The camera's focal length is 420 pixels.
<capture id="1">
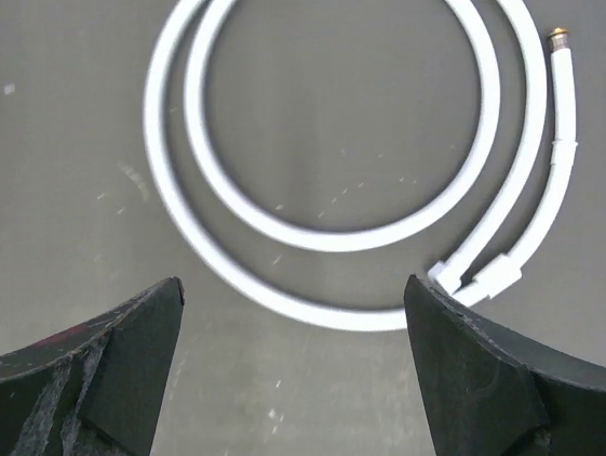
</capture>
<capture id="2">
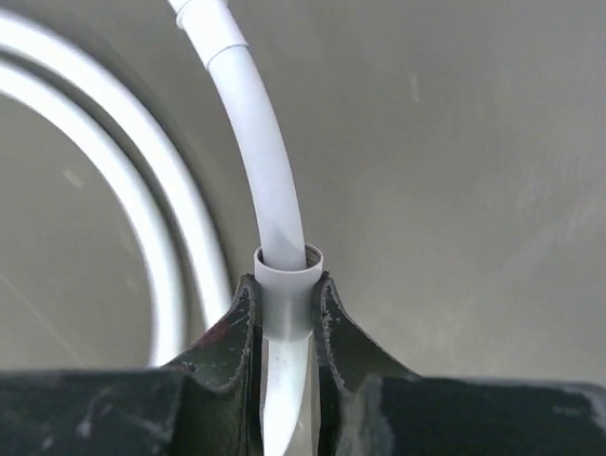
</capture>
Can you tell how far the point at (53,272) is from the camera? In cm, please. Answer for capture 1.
34.3 cm or so.
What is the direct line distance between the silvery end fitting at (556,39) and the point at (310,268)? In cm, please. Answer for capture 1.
Close to 26.6 cm.
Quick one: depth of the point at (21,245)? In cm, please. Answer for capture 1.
The camera is 34.5 cm from the point at (21,245).
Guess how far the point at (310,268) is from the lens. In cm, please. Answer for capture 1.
The depth is 33.5 cm.
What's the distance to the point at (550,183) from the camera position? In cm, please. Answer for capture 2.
Depth: 17.7 cm.
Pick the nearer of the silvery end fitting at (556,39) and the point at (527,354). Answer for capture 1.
The point at (527,354) is nearer.
